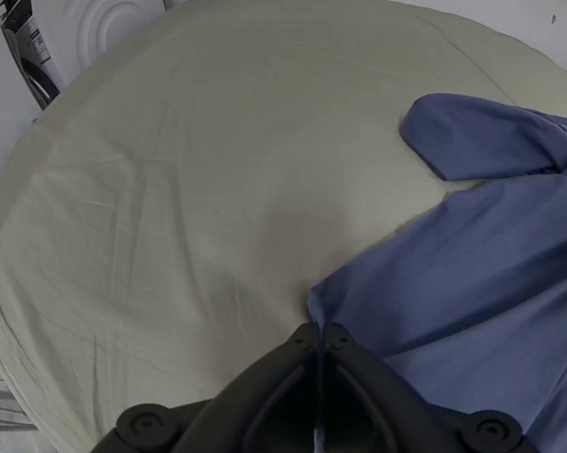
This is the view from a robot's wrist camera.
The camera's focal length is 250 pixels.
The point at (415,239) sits 13 centimetres from the camera.
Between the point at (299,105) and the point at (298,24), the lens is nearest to the point at (299,105).
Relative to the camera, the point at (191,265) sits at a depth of 14 centimetres.
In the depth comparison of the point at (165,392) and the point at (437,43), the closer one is the point at (165,392).
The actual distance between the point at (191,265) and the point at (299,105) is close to 16 centimetres.
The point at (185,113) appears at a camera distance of 22 centimetres.
